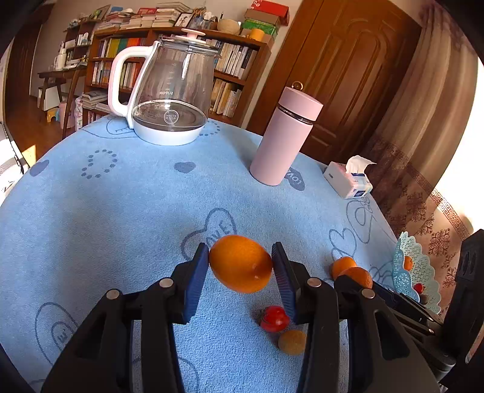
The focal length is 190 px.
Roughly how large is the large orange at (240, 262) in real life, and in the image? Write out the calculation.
Actual span ≈ 3.4 cm
Edges: (225, 286), (255, 241)
Apparent span = √((255 - 225)² + (286 - 241)²) = 54 px
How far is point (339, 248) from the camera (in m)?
0.26
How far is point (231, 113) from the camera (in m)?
1.06
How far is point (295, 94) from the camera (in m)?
0.22
